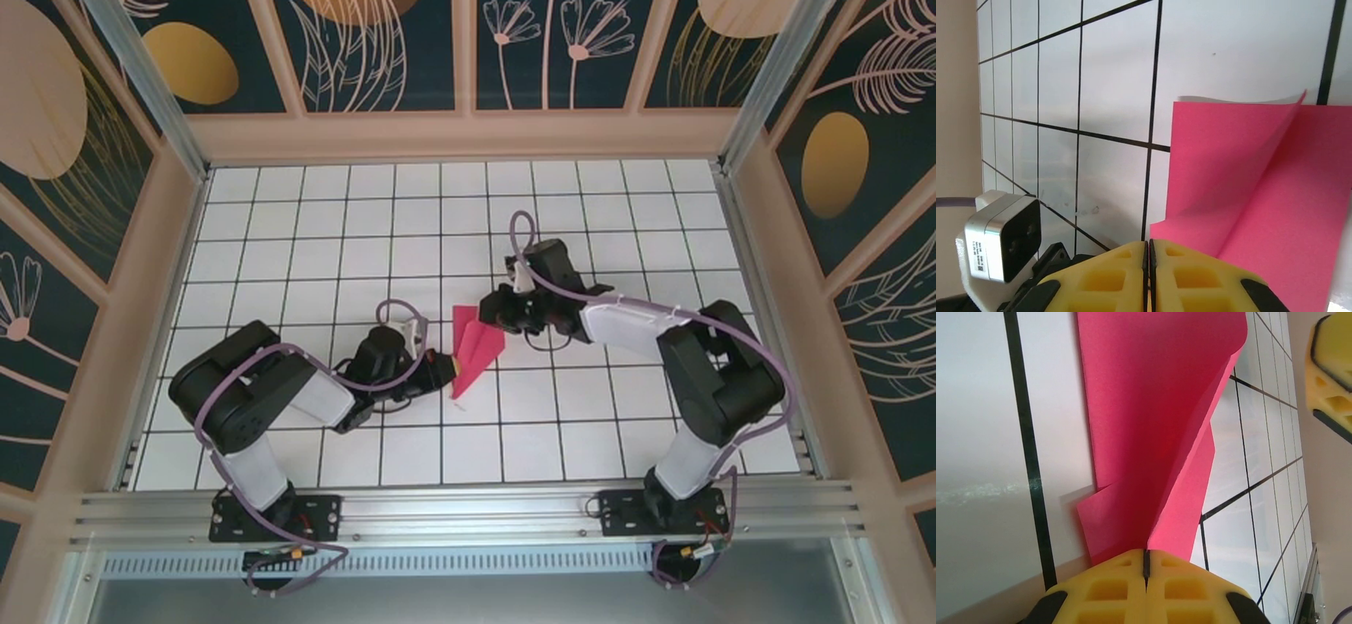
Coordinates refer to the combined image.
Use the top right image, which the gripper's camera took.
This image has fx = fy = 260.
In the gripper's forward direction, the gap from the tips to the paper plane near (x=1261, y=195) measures 3.9 cm.
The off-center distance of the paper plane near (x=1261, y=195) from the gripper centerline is 5.7 cm to the right.
